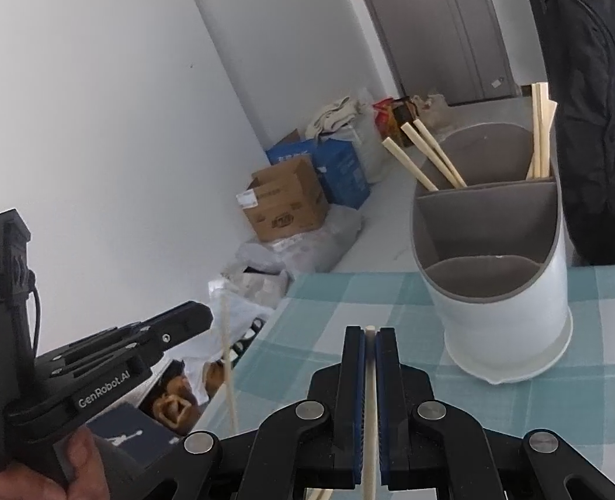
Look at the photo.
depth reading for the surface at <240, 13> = 1.3 m
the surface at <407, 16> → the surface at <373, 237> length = 1.7 m
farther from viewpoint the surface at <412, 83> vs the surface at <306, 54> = The surface at <412, 83>
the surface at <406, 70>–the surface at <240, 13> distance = 1.3 m
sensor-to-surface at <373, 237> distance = 1.3 m
